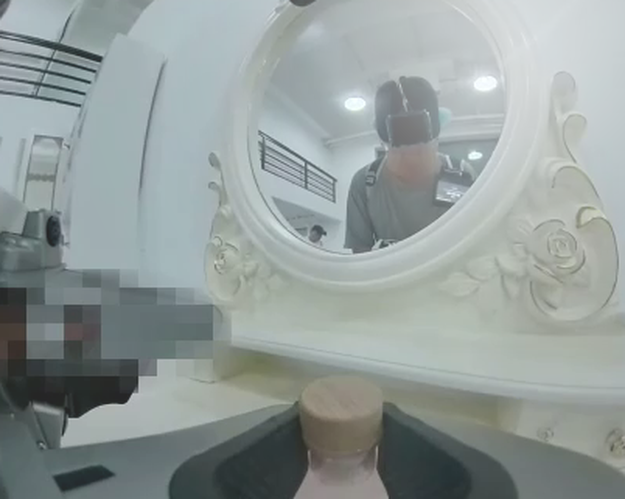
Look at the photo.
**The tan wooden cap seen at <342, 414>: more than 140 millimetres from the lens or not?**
Nope.

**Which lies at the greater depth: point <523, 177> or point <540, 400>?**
Point <523, 177>.

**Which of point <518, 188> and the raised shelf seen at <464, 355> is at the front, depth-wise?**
The raised shelf seen at <464, 355>.

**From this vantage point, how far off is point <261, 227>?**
389 millimetres.

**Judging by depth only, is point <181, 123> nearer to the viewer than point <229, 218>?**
Nope.

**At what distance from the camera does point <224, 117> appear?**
474 millimetres.

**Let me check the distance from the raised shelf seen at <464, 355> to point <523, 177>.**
202 millimetres.

